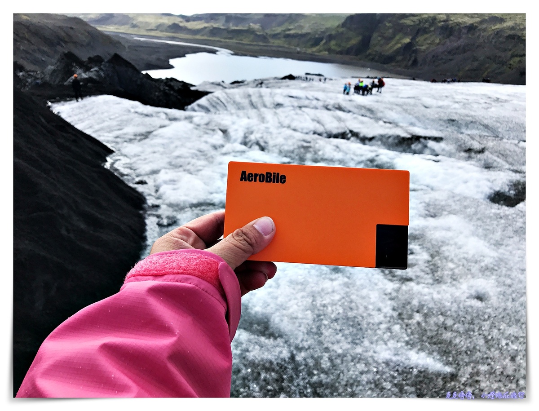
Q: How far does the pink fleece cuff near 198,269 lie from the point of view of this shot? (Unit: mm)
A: approx. 296 mm
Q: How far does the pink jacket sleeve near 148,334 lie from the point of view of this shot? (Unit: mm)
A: approx. 274 mm
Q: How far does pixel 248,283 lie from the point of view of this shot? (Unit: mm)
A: approx. 376 mm
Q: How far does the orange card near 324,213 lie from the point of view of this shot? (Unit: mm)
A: approx. 346 mm
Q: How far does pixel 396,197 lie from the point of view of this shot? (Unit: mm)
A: approx. 342 mm
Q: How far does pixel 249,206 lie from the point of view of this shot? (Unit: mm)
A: approx. 345 mm
